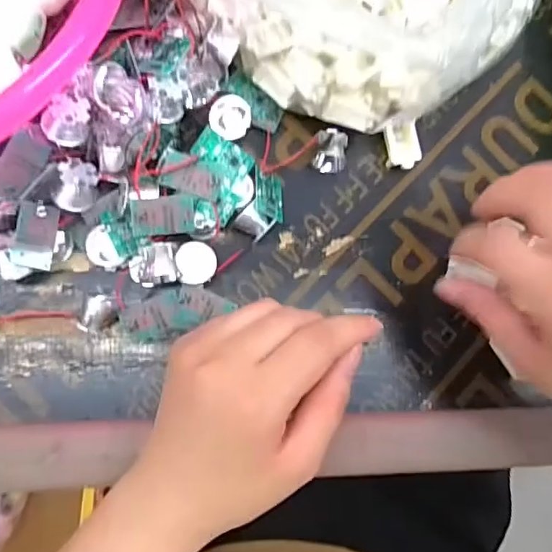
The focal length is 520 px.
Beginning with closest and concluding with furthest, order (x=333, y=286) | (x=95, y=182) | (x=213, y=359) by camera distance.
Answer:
(x=213, y=359) < (x=95, y=182) < (x=333, y=286)

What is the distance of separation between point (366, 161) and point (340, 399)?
159 millimetres

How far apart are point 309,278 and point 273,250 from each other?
2.7 cm

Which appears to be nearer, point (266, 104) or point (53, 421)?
point (53, 421)

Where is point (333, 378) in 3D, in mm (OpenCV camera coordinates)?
(25, 44, 226)

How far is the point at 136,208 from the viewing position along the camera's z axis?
0.883ft

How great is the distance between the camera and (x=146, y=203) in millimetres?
270

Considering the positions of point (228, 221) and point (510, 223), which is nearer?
point (510, 223)

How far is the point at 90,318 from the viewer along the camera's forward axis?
26.9 cm

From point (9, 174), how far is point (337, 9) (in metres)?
0.193

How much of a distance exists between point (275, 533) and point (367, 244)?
21.6 centimetres

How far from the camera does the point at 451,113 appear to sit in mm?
332

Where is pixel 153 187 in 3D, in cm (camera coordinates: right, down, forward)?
(-6.4, -4.6, 27.3)

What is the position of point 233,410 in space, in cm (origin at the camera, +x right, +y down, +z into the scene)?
(-1.6, 5.2, 20.2)

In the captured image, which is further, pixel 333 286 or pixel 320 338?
pixel 333 286

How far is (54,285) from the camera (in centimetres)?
28.6

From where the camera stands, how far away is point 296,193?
31.4 cm

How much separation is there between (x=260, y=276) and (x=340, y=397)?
0.098 meters

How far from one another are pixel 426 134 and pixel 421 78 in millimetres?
44

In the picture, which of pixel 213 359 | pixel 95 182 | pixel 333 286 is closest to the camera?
pixel 213 359

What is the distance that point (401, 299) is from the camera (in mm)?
312

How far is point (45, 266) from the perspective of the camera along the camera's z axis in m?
0.268

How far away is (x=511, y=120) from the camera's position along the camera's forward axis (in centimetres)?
33.8
